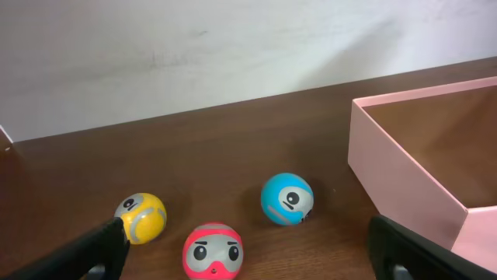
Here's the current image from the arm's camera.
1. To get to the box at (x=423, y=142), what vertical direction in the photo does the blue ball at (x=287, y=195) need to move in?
up
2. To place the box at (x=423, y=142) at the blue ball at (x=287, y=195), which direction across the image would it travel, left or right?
left
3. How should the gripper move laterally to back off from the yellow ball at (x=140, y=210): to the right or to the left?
right
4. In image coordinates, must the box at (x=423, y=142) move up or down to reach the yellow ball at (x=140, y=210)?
down
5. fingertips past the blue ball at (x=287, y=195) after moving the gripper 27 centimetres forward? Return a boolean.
True
